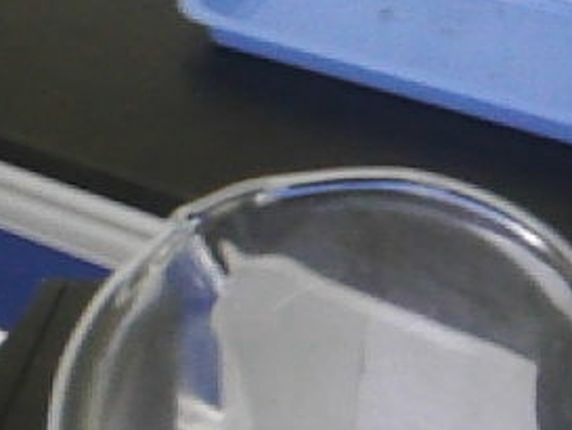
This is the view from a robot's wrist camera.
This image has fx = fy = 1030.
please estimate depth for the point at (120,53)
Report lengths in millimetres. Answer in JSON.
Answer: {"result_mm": 699}
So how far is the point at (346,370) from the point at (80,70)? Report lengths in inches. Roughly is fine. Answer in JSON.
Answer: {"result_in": 23}
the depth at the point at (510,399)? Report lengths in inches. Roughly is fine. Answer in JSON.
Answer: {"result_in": 5}
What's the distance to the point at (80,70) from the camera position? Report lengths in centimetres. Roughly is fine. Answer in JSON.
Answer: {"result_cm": 68}
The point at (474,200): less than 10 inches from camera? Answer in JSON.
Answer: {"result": true}
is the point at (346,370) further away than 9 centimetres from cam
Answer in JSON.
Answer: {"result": true}
